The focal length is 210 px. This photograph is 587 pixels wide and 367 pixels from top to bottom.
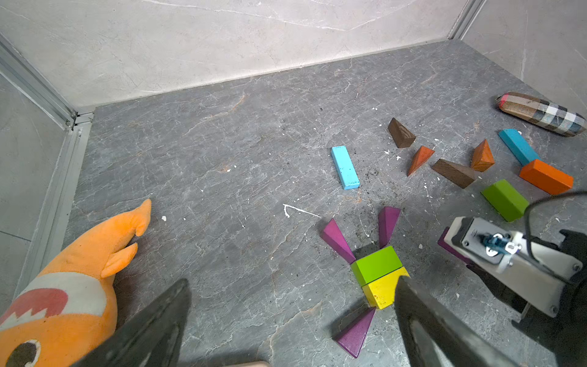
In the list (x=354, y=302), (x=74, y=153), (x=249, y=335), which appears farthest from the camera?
(x=74, y=153)

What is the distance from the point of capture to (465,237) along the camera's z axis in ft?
0.649

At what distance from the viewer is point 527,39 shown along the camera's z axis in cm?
57.9

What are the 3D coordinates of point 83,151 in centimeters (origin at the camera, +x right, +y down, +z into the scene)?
(-41.7, -4.4, 40.7)

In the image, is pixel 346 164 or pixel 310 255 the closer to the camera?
pixel 310 255

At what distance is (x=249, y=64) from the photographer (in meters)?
0.554

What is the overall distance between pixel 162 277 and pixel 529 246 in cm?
42.3

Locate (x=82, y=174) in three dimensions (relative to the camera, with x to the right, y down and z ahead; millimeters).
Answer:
(-392, -2, 380)

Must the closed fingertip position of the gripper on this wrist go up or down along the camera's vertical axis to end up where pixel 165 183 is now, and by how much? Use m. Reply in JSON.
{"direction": "up", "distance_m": 0.037}

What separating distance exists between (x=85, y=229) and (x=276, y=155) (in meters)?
0.334

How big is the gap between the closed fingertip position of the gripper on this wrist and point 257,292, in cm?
22.5

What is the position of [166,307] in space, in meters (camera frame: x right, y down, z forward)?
(-0.047, 0.047, 0.077)

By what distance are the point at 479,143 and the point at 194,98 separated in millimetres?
638

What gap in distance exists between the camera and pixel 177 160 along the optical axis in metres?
0.401

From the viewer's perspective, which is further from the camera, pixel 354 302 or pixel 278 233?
pixel 278 233

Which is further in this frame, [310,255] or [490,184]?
[490,184]

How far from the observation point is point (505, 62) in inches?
25.04

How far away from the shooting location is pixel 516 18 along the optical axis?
1.926 ft

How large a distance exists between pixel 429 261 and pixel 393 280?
87 mm

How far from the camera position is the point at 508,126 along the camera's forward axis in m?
0.480

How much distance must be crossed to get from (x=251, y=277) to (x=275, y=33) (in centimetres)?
53.0

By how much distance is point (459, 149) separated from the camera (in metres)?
0.436

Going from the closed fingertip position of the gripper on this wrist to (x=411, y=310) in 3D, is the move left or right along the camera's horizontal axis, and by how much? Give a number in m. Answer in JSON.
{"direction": "right", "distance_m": 0.048}

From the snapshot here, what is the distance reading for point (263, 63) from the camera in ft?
1.858

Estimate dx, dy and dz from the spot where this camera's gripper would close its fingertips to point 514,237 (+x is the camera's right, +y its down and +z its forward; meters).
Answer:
(0.208, 0.004, 0.097)

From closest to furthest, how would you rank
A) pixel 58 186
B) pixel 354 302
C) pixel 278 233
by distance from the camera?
1. pixel 354 302
2. pixel 278 233
3. pixel 58 186

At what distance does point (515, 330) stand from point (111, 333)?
505 millimetres
